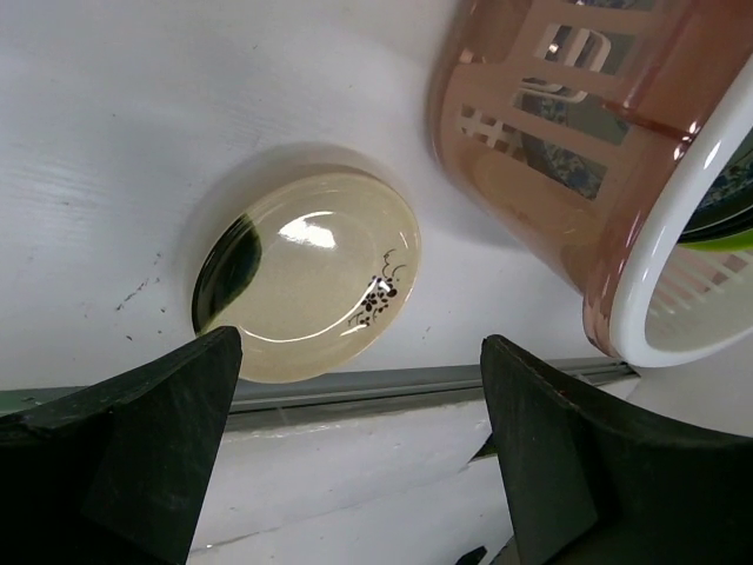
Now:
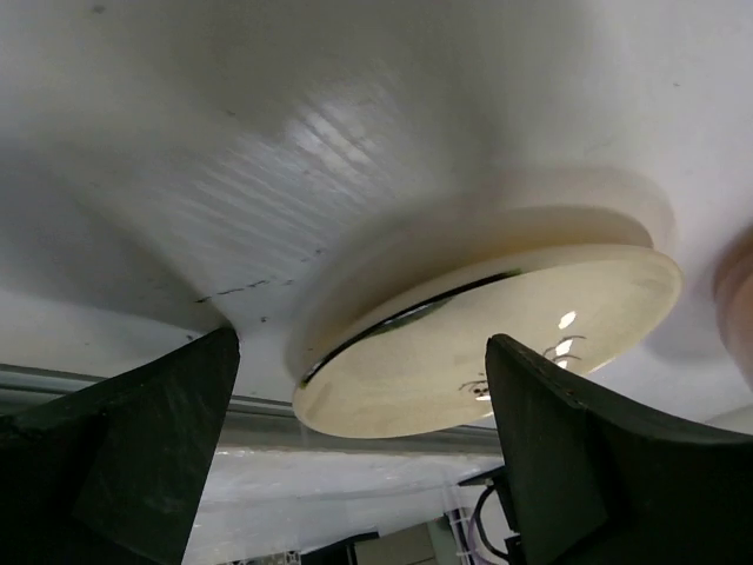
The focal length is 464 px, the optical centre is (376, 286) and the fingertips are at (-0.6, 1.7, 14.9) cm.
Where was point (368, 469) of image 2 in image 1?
[362, 436]
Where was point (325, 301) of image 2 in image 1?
[189, 285]
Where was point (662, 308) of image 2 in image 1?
[406, 211]
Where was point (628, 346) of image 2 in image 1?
[421, 243]
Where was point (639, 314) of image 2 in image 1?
[399, 216]
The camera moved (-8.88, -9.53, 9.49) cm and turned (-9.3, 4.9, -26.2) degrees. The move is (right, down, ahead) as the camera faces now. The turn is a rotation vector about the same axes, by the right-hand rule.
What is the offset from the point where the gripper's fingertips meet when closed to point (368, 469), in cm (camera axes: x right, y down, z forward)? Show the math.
In image 1: (362, 436)
Lens distortion: small
Without the rotation = (362, 436) rotated by (9.3, -4.9, 26.2) degrees = (278, 330)
Parallax in y = 330 - 469 = -139 px
Pixels from centre = 330 - 286 = 44 px
Depth = (focal length * move down - pixels from centre * move ahead) / parallax = (464 * (-9.53) - 44 * 9.49) / (-139) = (-4421.92 - 417.56) / (-139) = -4839.48 / (-139) = 34.8 cm
Right of the camera = (x - centre x) * depth / focal length = (368 - 376) * 34.8 / 464 = -0.6 cm
Down from the camera = (y - centre y) * depth / focal length = (469 - 286) * 34.8 / 464 = 13.7 cm
From the fingertips = (right, down, depth) - fingertips = (-0.6, 13.7, 34.8) - (-0.6, 1.7, 14.9) = (0.0, 12.0, 19.9) cm
Would the fingertips close on that exact spot? no
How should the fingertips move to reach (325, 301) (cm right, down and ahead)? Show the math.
In image 1: (189, 285)
Lens distortion: small
Without the rotation = (189, 285) rotated by (9.3, -4.9, 26.2) degrees = (175, 112)
Parallax in y = 112 - 301 = -189 px
Pixels from centre = 112 - 286 = -174 px
Depth = (focal length * move down - pixels from centre * move ahead) / parallax = (464 * (-9.53) - (-174) * 9.49) / (-189) = (-4421.92 - (-1651.26)) / (-189) = -2770.66 / (-189) = 14.7 cm
Right of the camera = (x - centre x) * depth / focal length = (325 - 376) * 14.7 / 464 = -1.6 cm
Down from the camera = (y - centre y) * depth / focal length = (301 - 286) * 14.7 / 464 = 0.5 cm
From the fingertips = (right, down, depth) - fingertips = (-1.6, 0.5, 14.7) - (-0.6, 1.7, 14.9) = (-1.0, -1.2, -0.2) cm
Would the fingertips close on that exact spot? maybe
